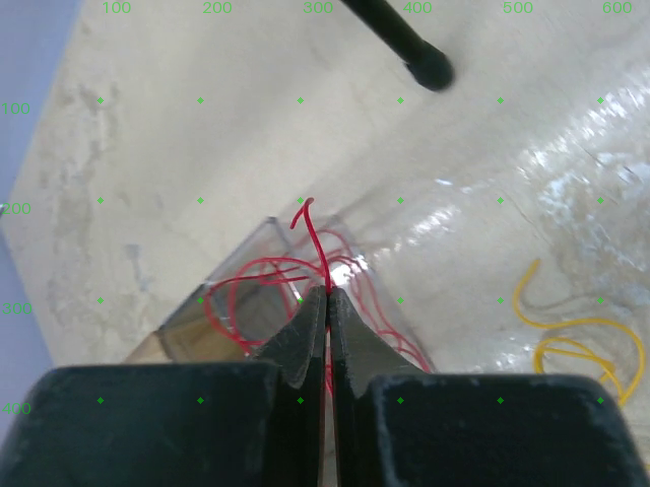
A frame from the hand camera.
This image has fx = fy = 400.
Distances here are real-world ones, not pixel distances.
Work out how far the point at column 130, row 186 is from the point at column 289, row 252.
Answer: approx. 22.4 cm
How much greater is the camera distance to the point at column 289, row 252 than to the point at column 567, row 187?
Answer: approx. 10.9 cm
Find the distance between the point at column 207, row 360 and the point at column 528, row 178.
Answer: approx. 26.5 cm
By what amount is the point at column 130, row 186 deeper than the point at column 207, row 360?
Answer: approx. 9.6 cm
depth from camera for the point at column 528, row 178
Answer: approx. 20.2 cm
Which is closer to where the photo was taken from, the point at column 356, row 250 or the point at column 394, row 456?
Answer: the point at column 394, row 456
